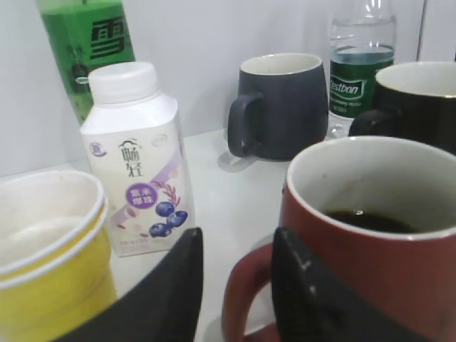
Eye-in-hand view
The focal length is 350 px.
The red cup at pixel <370, 234>: offset from the fingertips, in the hand frame?
Head 4cm to the right, 2cm up and 1cm back.
